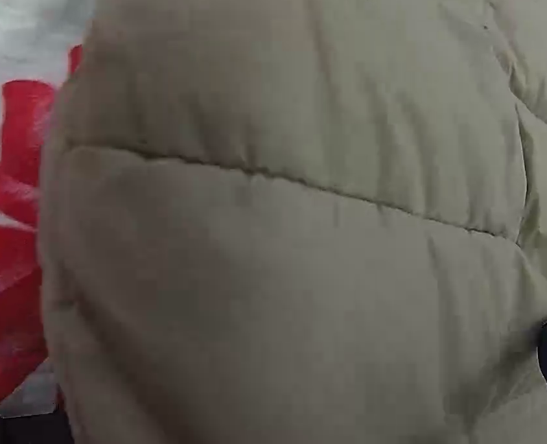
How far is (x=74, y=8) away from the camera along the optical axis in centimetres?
8.8

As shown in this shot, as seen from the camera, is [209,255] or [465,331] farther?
[465,331]

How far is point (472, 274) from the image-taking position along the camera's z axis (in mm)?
90

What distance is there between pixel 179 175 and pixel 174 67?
2.0 cm

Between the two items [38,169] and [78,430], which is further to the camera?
[38,169]

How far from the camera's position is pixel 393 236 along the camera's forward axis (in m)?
0.08

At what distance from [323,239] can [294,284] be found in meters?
0.01

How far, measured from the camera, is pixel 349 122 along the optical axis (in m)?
0.08

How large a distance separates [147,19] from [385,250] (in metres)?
0.07

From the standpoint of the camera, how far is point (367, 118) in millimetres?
80

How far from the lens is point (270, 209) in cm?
7.1

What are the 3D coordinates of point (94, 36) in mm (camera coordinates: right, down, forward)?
(-40, -37, 72)

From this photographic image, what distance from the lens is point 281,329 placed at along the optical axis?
7.0 cm

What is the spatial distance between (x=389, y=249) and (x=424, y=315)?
0.02 meters

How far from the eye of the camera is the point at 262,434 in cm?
6.7

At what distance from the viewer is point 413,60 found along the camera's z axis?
8.6 centimetres

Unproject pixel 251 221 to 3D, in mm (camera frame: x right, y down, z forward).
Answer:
(-4, 0, 69)

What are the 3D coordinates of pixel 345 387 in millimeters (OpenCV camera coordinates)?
(13, 34, 76)

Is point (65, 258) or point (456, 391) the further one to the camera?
point (456, 391)

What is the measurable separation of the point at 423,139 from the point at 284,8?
4.3 cm

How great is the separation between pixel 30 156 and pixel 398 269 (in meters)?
0.09
